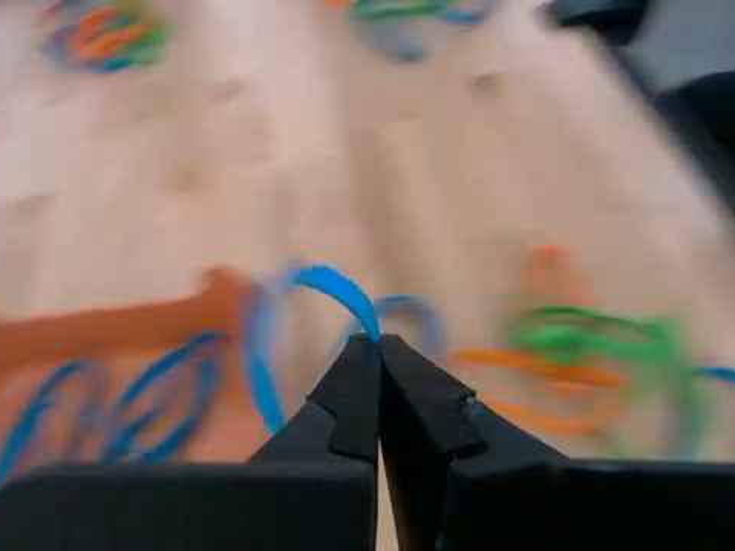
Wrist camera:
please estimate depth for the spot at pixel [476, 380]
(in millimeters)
226 millimeters
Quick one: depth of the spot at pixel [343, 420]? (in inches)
2.6 inches
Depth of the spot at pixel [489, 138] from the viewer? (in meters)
0.309 meters
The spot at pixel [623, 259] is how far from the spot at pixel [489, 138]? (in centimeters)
10.6 centimeters
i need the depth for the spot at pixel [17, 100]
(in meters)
0.348 meters
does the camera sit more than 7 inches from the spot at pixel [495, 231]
yes
